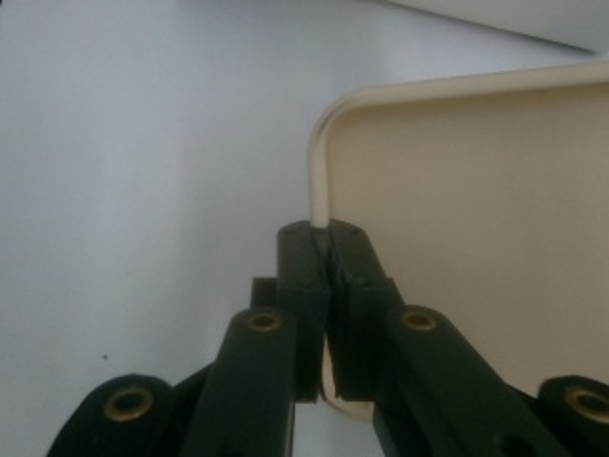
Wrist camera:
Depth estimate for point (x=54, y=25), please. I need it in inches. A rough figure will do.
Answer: 7 in
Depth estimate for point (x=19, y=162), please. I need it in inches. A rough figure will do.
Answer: 6 in
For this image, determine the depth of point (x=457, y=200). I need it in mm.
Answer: 137 mm
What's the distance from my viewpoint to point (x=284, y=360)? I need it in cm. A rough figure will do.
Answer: 6 cm
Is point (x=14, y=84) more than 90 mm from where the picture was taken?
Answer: yes
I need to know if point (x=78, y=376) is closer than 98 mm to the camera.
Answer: no
